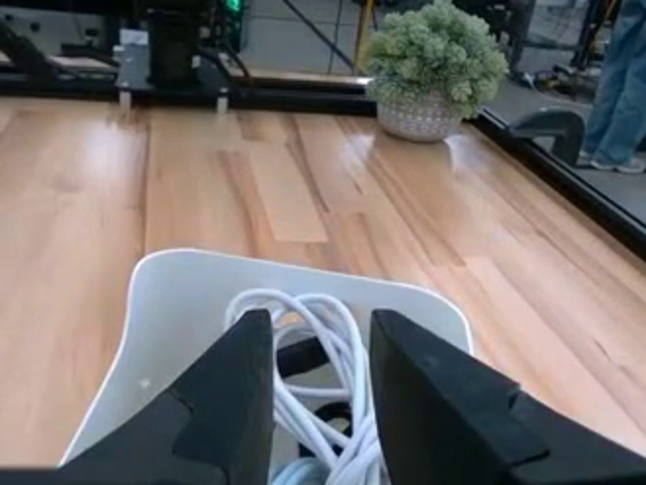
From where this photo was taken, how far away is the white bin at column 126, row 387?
roughly 23.9 centimeters
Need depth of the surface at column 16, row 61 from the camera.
roughly 65.0 centimeters
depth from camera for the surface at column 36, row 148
roughly 55.1 centimeters
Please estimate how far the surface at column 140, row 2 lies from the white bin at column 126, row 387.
roughly 53.3 centimeters
